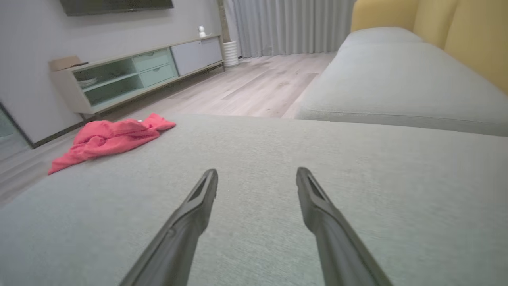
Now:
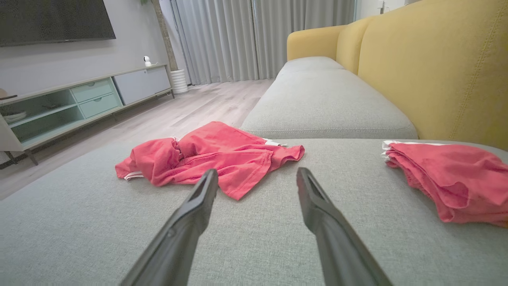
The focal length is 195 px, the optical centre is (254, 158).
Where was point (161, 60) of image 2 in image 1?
[215, 30]
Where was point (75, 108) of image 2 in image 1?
[137, 76]
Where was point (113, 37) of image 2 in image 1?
[171, 6]
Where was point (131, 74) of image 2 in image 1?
[187, 44]
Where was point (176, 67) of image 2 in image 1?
[228, 38]
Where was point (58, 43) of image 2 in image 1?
[123, 12]
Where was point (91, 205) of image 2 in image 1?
[153, 176]
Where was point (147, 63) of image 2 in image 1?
[202, 34]
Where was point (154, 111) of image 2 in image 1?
[206, 83]
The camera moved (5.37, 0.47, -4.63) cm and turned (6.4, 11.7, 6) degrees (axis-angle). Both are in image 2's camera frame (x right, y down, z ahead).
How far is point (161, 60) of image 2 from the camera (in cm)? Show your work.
In image 1: (215, 30)
Lens distortion: small
With the camera's turn undone = (215, 30) rotated by (-6.4, -11.7, -6) degrees = (163, 58)
Shift in x = 163 - 161 = 2 px, too small to triangulate
Estimated depth ≈ 321.1 cm
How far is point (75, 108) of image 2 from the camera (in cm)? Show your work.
In image 1: (137, 76)
Lens distortion: too large to triangulate
Estimated depth ≈ 174.9 cm
